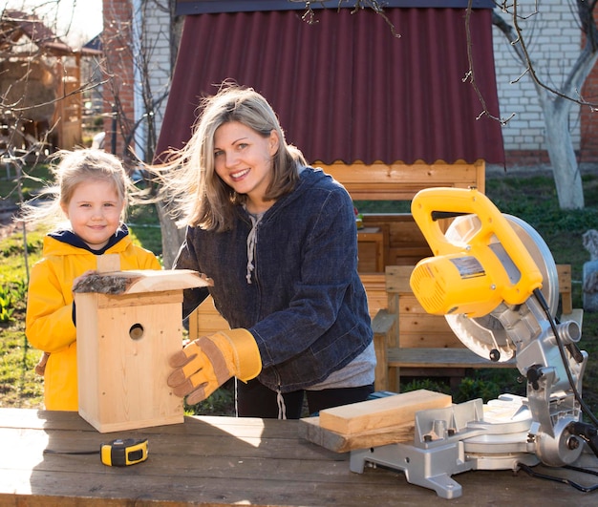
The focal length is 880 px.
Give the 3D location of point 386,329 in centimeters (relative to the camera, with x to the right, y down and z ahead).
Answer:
(52, 46, 525)

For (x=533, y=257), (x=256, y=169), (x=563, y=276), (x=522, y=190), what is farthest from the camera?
(x=522, y=190)

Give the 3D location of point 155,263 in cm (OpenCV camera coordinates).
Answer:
(-58, 4, 355)

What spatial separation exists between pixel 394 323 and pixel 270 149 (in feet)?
9.04

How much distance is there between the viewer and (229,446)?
2.55 metres

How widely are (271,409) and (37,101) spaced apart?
1834cm

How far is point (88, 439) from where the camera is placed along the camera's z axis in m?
2.63

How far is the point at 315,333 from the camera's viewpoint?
9.45ft

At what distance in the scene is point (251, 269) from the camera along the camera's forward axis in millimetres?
3182

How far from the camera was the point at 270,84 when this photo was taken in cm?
621

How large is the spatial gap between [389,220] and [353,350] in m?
4.90

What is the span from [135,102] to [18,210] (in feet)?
8.48

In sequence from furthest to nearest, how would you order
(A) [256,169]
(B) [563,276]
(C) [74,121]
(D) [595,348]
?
1. (C) [74,121]
2. (D) [595,348]
3. (B) [563,276]
4. (A) [256,169]

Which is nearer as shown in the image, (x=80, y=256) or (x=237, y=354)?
(x=237, y=354)

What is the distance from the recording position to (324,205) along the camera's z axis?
120 inches

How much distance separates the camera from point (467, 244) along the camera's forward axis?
7.80 feet

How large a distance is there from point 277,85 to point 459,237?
395 centimetres

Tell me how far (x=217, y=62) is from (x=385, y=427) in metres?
4.49

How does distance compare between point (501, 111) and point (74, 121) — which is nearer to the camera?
point (501, 111)

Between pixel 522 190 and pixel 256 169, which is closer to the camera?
pixel 256 169

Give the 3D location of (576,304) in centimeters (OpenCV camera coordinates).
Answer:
(272, 50, 862)

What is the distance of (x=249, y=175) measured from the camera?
10.1 ft

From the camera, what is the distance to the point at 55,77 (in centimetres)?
1664
